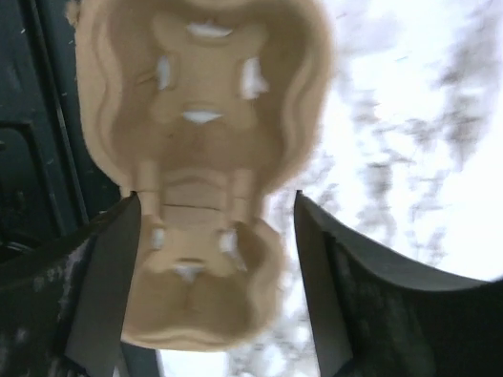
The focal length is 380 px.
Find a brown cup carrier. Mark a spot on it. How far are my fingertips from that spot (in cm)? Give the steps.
Where the fingertips would meet: pixel (216, 206), depth: about 14.9 cm
Brown cup carrier: pixel (175, 130), depth: about 20.3 cm
Forward = object depth - fingertip depth = 20.3 - 14.9 = 5.4 cm
Right of the fingertips: about -2.5 cm
Down from the fingertips: about -3.4 cm
Straight-line distance = sqrt(forward^2 + right^2 + down^2) = sqrt(5.4^2 + (-2.5)^2 + (-3.4)^2) = 6.9 cm
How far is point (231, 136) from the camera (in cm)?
20.4
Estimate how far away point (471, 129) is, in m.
0.23
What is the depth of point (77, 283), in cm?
8.9
